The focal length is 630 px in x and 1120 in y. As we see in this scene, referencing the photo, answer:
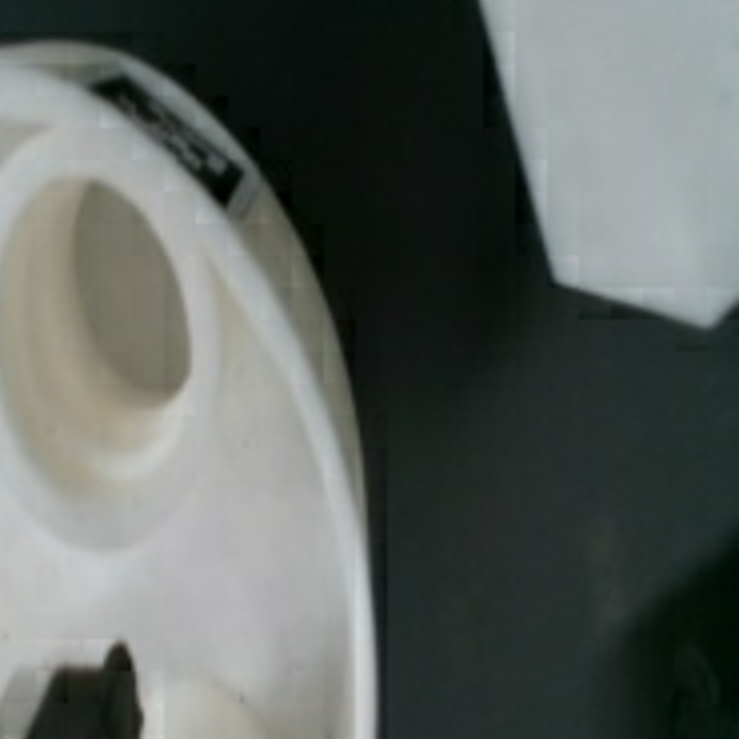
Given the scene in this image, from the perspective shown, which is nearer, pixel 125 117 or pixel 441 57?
pixel 125 117

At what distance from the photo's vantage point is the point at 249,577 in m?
0.11

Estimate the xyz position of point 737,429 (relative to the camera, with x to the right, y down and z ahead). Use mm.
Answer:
(71, 7, 123)

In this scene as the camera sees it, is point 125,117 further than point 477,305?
No

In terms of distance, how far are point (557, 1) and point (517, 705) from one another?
0.08 metres

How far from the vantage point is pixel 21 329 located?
0.312 feet

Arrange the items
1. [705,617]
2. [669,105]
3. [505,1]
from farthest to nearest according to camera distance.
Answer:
[705,617] > [505,1] > [669,105]

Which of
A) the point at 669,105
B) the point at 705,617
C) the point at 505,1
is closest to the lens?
the point at 669,105

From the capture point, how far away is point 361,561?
9.3cm

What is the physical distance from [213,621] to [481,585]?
0.169ft

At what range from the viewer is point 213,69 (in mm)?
107

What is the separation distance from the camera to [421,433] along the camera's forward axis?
119 mm

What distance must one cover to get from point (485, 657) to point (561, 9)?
71 mm

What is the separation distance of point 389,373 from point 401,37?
0.03m

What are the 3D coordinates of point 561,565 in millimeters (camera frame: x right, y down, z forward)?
(38, 22, 125)

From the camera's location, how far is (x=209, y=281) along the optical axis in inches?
3.34

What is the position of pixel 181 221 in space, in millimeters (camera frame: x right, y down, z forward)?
(-24, -11, 82)

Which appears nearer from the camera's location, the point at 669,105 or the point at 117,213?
the point at 669,105

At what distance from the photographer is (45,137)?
8.0cm

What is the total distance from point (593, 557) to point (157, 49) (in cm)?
9.7

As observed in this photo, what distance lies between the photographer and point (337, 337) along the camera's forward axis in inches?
4.53

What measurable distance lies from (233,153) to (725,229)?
0.07m

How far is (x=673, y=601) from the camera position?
12.8 centimetres
